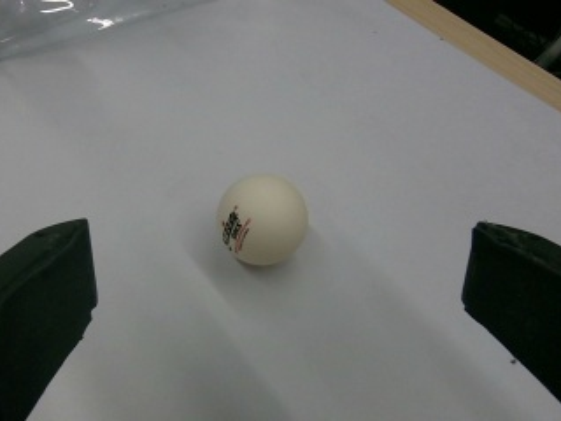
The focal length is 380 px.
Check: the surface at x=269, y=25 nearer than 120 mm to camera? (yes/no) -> No
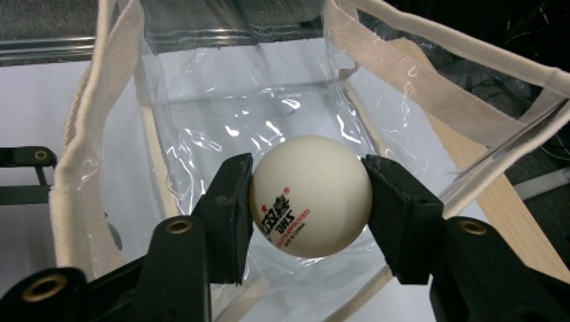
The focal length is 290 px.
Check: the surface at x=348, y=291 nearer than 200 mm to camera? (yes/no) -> No
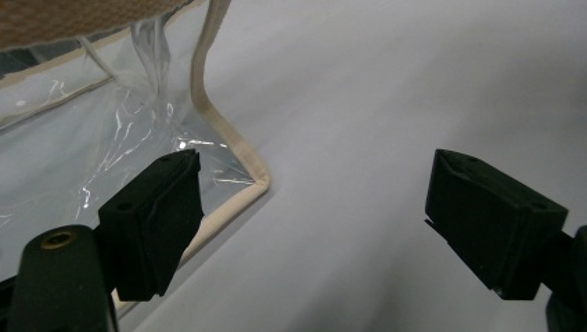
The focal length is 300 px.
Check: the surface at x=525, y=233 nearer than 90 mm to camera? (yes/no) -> Yes
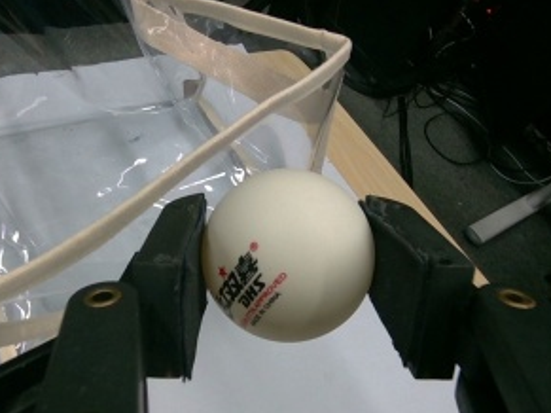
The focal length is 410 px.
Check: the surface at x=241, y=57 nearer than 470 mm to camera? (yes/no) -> Yes
